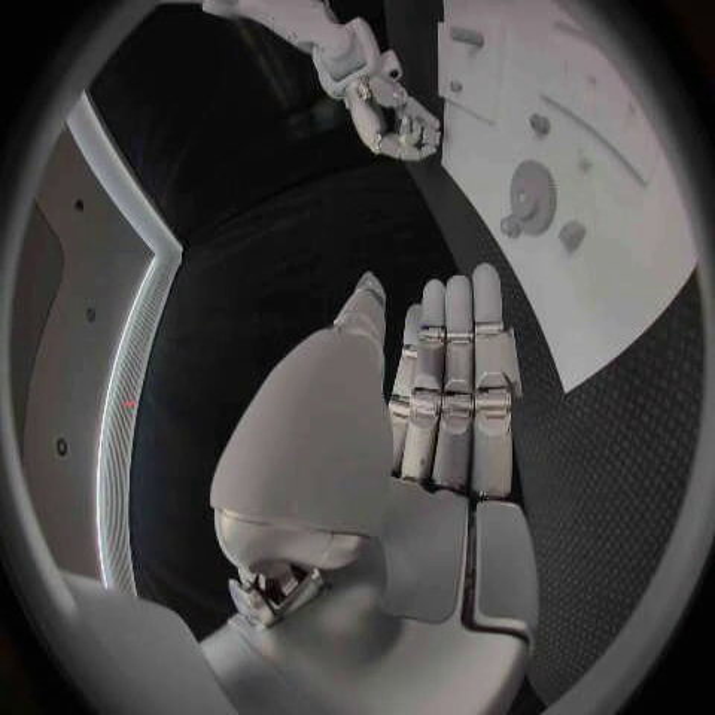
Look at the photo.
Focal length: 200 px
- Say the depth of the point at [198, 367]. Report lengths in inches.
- I'd estimate 32.0 inches.
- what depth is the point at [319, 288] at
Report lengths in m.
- It's roughly 0.850 meters from the lens.
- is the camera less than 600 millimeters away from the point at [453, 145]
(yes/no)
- yes
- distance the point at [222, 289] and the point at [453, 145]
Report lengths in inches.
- It comes to 46.8 inches.
